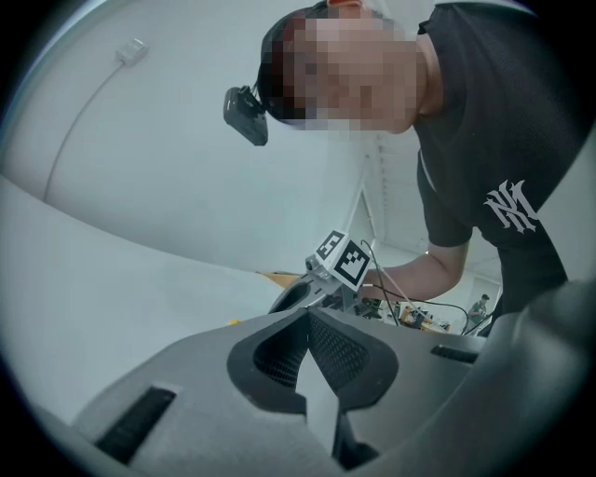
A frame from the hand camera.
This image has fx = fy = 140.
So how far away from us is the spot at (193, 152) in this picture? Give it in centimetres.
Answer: 37.9 cm
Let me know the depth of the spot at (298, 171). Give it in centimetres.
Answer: 79.5 cm
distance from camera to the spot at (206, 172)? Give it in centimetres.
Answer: 43.7 cm
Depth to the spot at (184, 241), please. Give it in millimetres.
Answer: 440 mm
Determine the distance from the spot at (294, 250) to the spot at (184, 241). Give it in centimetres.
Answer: 66.6 cm
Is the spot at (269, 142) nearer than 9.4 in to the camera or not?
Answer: no
